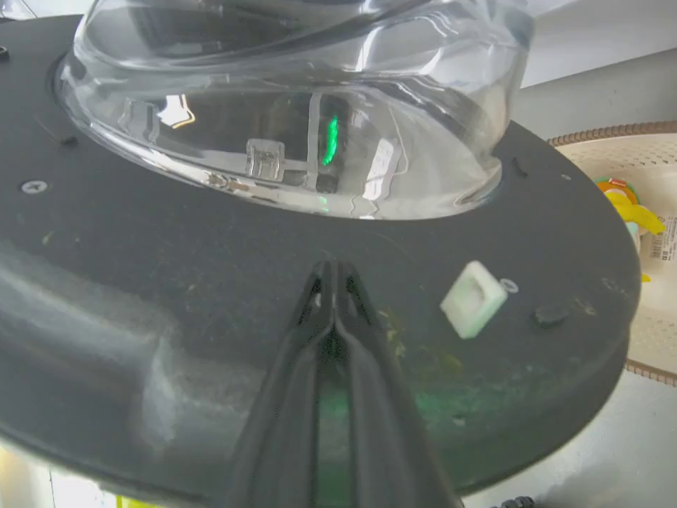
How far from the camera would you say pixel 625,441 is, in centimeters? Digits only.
49.7

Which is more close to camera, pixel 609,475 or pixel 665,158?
pixel 665,158

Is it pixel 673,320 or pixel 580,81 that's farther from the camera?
pixel 580,81

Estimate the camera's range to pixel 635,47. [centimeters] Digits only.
41.7

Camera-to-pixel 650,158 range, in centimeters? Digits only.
41.8

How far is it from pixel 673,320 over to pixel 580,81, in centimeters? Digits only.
36.8

